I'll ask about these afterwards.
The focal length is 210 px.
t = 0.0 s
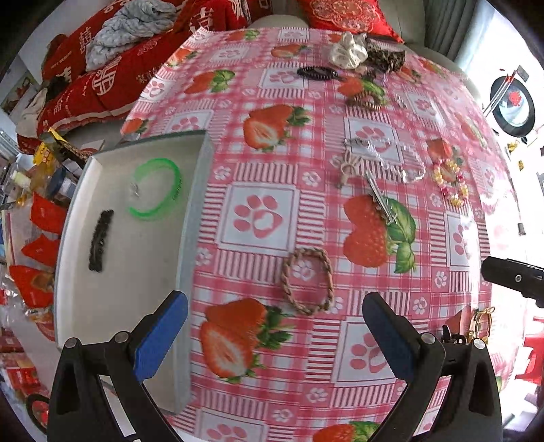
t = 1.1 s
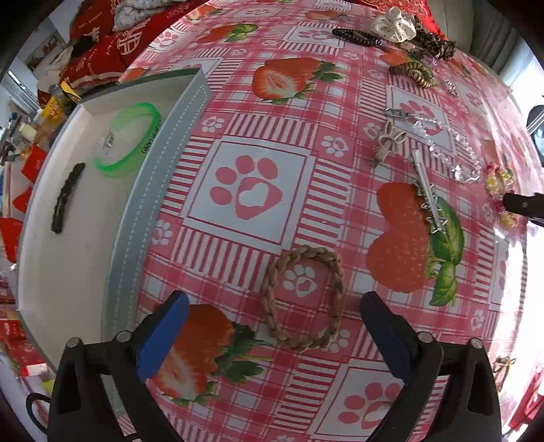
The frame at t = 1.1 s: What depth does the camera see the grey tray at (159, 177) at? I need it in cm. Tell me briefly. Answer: That's 12.2 centimetres.
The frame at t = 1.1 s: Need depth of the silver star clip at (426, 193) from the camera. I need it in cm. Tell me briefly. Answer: It's 11.6 centimetres away.
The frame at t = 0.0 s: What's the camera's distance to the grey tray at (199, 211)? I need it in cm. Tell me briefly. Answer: Estimated at 19.6 centimetres.
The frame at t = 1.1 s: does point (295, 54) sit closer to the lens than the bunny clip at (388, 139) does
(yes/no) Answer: no
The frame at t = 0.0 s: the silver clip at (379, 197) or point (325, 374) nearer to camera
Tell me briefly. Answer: The closer one is point (325, 374).
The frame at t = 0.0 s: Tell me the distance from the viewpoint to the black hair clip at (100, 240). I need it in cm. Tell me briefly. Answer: About 19.1 centimetres from the camera.
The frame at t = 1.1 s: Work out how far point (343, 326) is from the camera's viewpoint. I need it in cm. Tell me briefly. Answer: Depth: 10.9 centimetres.
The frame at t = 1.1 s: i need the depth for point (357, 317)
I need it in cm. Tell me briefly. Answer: Depth: 10.9 centimetres.
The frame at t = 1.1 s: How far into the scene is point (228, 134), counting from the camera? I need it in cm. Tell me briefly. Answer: The depth is 14.3 centimetres.
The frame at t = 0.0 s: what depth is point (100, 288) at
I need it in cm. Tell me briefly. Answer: Somewhere near 18.2 centimetres.
